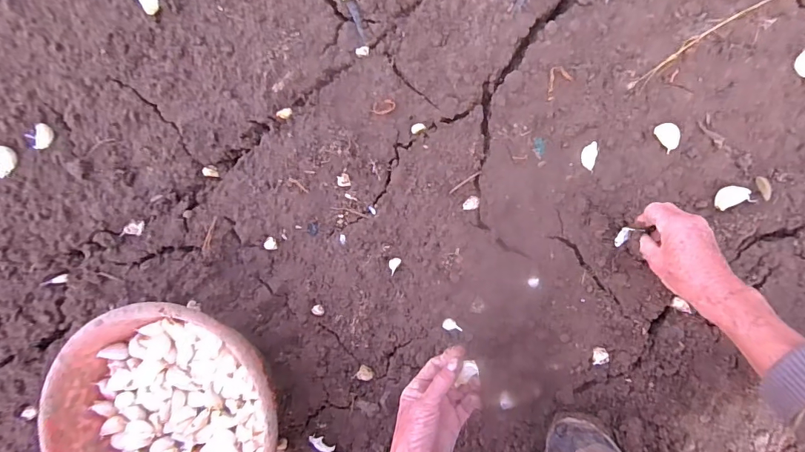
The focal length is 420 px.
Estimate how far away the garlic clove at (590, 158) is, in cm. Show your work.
Edges: (596, 141), (587, 170)
Actual span ≈ 3.7 cm
Span in pixels = √((596 - 587)² + (170 - 141)²) = 30 px
Depth = focal length · actual span / span in pixels = 420 · 3.7 / 30 = 51.8 cm
